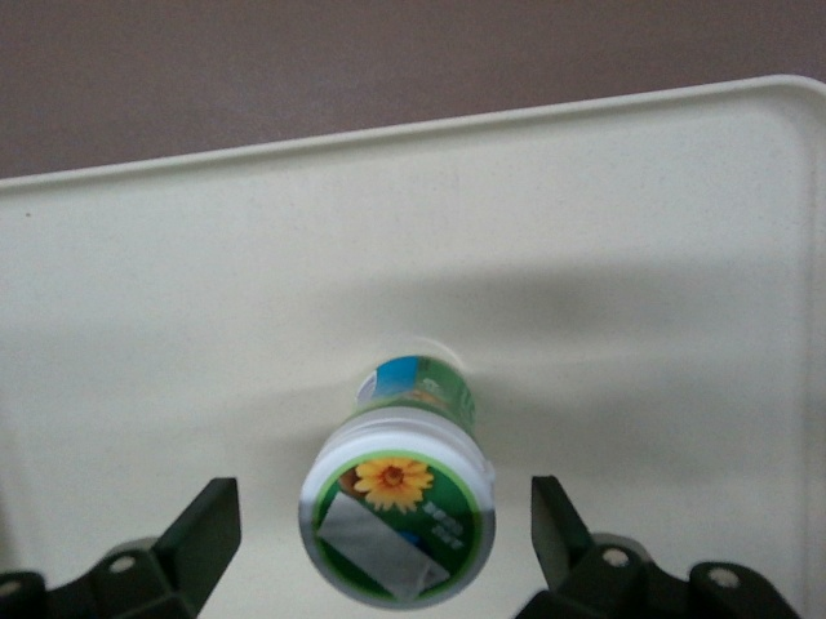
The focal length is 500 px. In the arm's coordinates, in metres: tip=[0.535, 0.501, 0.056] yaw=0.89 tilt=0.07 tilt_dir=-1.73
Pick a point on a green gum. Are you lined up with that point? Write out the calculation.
Green gum: at (398, 516)
Going straight down, the gripper lands at: (387, 480)
Gap right in the image ≈ 0.006 m
Gap up in the image ≈ 0.001 m
Image right, in the arm's axes = (cos(yaw), sin(yaw)) = (cos(0.89), sin(0.89)) = (0.629, 0.777)
Image up, in the arm's axes = (-sin(yaw), cos(yaw)) = (-0.777, 0.629)
Move = gap right × image right + gap up × image up = 0.006 × (0.629, 0.777) + 0.001 × (-0.777, 0.629) = (0.003, 0.005) m
Target = tip + move = (0.535, 0.501) + (0.003, 0.005) = (0.538, 0.506) m
Length of the move = √(0.003² + 0.005²) = 0.006 m
Lined up (within 0.02 m)? 0.006 < 0.02, so yes
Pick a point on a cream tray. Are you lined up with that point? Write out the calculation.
Cream tray: at (645, 258)
Going straight down, the gripper lands at: (387, 480)
Gap right in the image ≈ 0.101 m
Gap up in the image ≈ 0.063 m
Image right, in the arm's axes = (cos(yaw), sin(yaw)) = (cos(0.89), sin(0.89)) = (0.629, 0.777)
Image up, in the arm's axes = (-sin(yaw), cos(yaw)) = (-0.777, 0.629)
Move = gap right × image right + gap up × image up = 0.101 × (0.629, 0.777) + 0.063 × (-0.777, 0.629) = (0.015, 0.118) m
Target = tip + move = (0.535, 0.501) + (0.015, 0.118) = (0.550, 0.619) m
Length of the move = √(0.015² + 0.118²) = 0.119 m
Lined up (within 0.02 m)? 0.119 ≥ 0.02, so no
